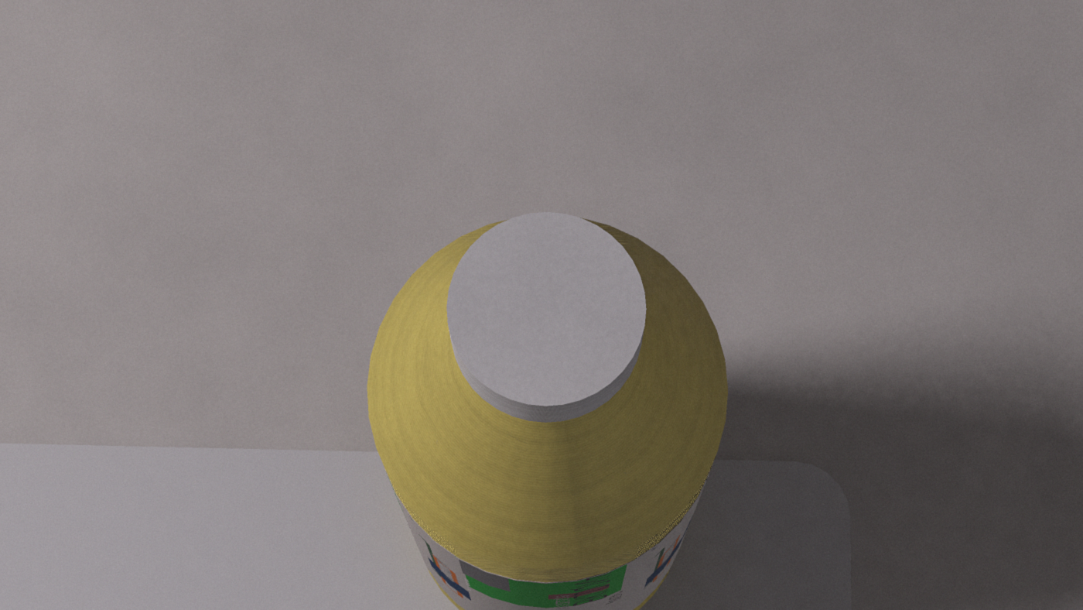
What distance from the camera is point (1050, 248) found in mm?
549

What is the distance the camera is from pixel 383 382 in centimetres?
39.5

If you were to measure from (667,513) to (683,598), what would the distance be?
0.139 m

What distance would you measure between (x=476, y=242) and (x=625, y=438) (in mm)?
47

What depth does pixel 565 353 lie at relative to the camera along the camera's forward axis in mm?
342

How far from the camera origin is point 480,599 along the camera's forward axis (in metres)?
0.467

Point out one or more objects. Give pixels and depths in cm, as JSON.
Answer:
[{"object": "bottle", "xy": [548, 413], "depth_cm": 34.6}]

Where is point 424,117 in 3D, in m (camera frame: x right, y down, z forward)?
(-0.029, -0.046, 0.557)

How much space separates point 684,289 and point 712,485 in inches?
5.62

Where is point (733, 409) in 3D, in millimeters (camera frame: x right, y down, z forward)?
(45, 25, 540)

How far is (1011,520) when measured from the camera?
53.3 centimetres

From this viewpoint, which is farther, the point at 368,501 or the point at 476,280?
the point at 368,501

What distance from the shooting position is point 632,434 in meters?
0.373

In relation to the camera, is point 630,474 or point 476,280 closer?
point 476,280

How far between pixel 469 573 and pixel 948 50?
0.207m

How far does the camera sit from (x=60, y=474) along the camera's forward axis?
0.536 metres

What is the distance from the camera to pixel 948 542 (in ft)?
1.745

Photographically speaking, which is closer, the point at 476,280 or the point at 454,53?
the point at 476,280
